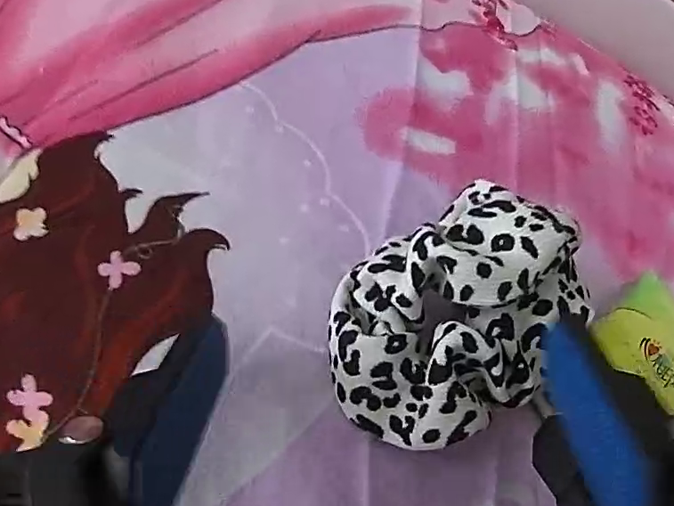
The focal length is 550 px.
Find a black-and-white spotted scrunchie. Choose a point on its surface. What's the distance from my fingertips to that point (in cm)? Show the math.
Where the fingertips would meet: pixel (381, 323), depth ≈ 13.1 cm
Black-and-white spotted scrunchie: pixel (491, 268), depth ≈ 12.2 cm
Forward = object depth - fingertip depth = 12.2 - 13.1 = -0.9 cm
Right of the fingertips ≈ 2.5 cm
Down from the fingertips ≈ -1.5 cm
Total distance = √(forward² + right² + down²) = √((-0.9)² + 2.5² + (-1.5)²) = 3.1 cm
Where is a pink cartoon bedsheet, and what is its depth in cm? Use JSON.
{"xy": [16, 100], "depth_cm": 14.4}
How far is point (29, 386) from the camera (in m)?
0.105
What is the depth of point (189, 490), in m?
0.108
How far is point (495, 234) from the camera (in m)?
0.132
